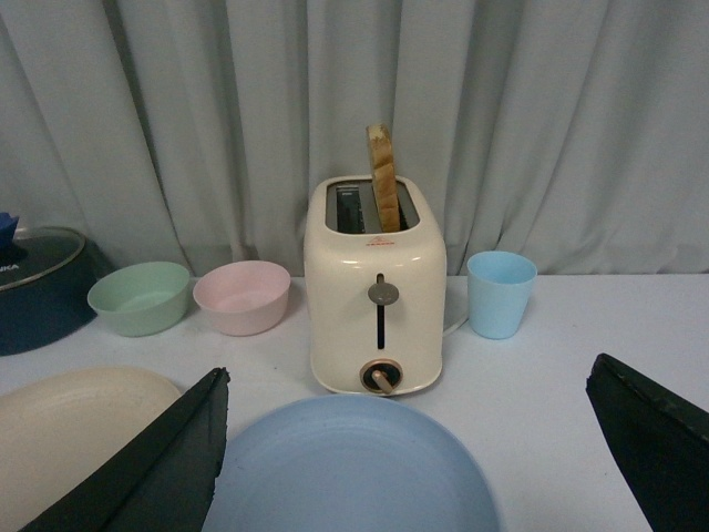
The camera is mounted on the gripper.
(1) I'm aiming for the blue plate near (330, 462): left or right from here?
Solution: left
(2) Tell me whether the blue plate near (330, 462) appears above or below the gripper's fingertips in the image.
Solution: Below
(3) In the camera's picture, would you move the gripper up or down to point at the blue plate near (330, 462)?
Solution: down
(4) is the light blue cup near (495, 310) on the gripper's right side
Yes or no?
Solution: Yes
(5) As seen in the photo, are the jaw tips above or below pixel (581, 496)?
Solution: Above
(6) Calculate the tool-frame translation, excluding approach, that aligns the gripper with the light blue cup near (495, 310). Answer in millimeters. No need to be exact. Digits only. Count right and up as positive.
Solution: [145, -210]
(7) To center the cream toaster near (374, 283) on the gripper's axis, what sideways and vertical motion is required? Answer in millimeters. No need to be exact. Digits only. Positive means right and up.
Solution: [7, -118]
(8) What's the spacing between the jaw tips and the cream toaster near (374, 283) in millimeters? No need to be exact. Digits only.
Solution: 259
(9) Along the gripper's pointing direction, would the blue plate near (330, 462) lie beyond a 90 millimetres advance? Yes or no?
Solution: Yes
